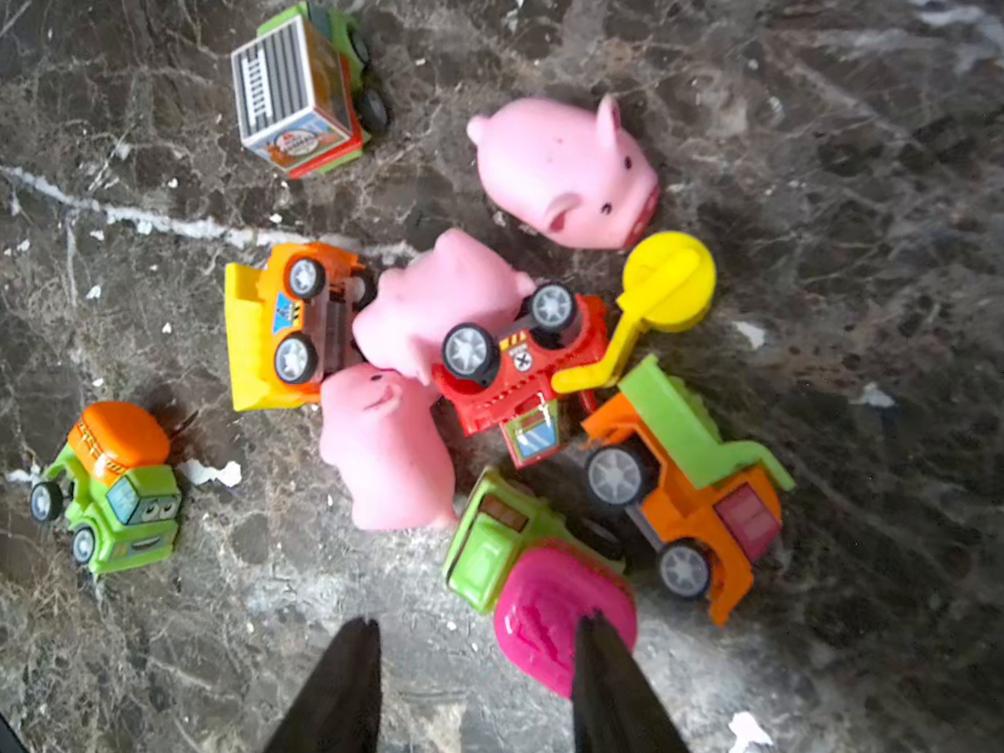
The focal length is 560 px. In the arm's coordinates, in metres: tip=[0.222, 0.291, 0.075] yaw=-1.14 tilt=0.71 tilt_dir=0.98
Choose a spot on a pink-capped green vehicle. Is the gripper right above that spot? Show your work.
Pink-capped green vehicle: at (529, 588)
Going straight down, the gripper lands at: (525, 587)
Error right in the image ≈ 0.001 m
Error up in the image ≈ 0.000 m
Image right, in the arm's axes = (cos(yaw), sin(yaw)) = (cos(-1.14), sin(-1.14)) = (0.418, -0.909)
Image up, in the arm's axes = (-sin(yaw), cos(yaw)) = (0.909, 0.418)
Move = error right × image right + error up × image up = 0.001 × (0.418, -0.909) + 0.000 × (0.909, 0.418) = (0.000, -0.001) m
Target = tip + move = (0.222, 0.291) + (0.000, -0.001) = (0.222, 0.290) m
Length of the move = √(0.000² + (-0.001)²) = 0.001 m
Lined up (within 0.02 m)? 0.001 < 0.02, so yes
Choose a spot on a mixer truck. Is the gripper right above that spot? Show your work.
Mixer truck: at (118, 490)
Going straight down, the gripper lands at: (525, 587)
Error right in the image ≈ -0.143 m
Error up in the image ≈ 0.008 m
Image right, in the arm's axes = (cos(yaw), sin(yaw)) = (cos(-1.14), sin(-1.14)) = (0.418, -0.909)
Image up, in the arm's axes = (-sin(yaw), cos(yaw)) = (0.909, 0.418)
Move = error right × image right + error up × image up = -0.143 × (0.418, -0.909) + 0.008 × (0.909, 0.418) = (-0.053, 0.133) m
Target = tip + move = (0.222, 0.291) + (-0.053, 0.133) = (0.169, 0.424) m
Length of the move = √((-0.053)² + 0.133²) = 0.143 m
Lined up (within 0.02 m)? 0.143 ≥ 0.02, so no
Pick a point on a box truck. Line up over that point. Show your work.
Box truck: at (305, 88)
Going straight down, the gripper lands at: (525, 587)
Error right in the image ≈ -0.060 m
Error up in the image ≈ 0.116 m
Image right, in the arm's axes = (cos(yaw), sin(yaw)) = (cos(-1.14), sin(-1.14)) = (0.418, -0.909)
Image up, in the arm's axes = (-sin(yaw), cos(yaw)) = (0.909, 0.418)
Move = error right × image right + error up × image up = -0.060 × (0.418, -0.909) + 0.116 × (0.909, 0.418) = (0.080, 0.103) m
Target = tip + move = (0.222, 0.291) + (0.080, 0.103) = (0.302, 0.394) m
Length of the move = √(0.080² + 0.103²) = 0.130 m
Lined up before the move (within 0.02 m)? 0.130 ≥ 0.02, so no
